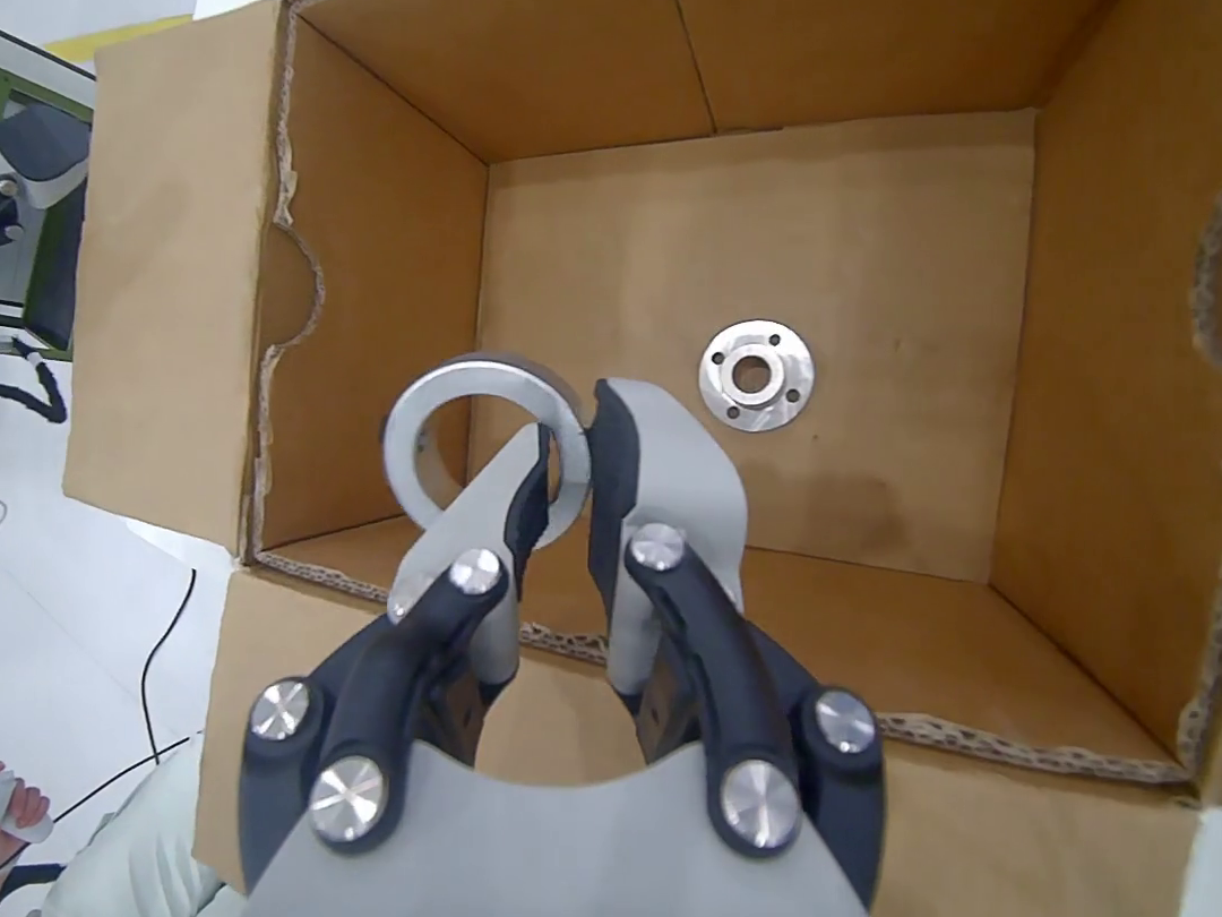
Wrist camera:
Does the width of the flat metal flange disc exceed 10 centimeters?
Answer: nope
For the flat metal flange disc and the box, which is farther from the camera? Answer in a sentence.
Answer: It would be the flat metal flange disc.
